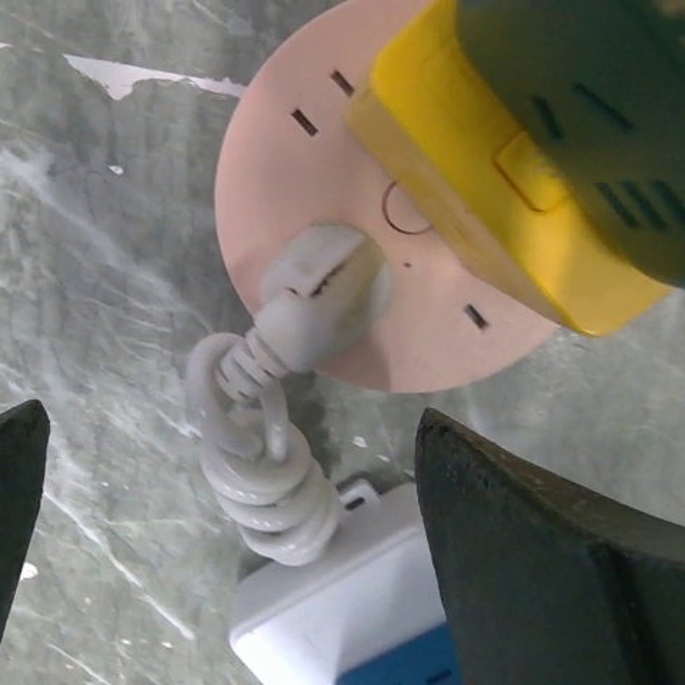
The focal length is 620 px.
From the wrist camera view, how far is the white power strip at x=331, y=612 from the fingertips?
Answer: 8.0 cm.
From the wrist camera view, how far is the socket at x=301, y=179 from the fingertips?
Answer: 6.2 cm.
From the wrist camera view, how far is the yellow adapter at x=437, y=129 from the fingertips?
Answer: 8.2 cm.
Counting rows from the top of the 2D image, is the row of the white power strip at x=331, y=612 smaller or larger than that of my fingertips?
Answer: Larger.
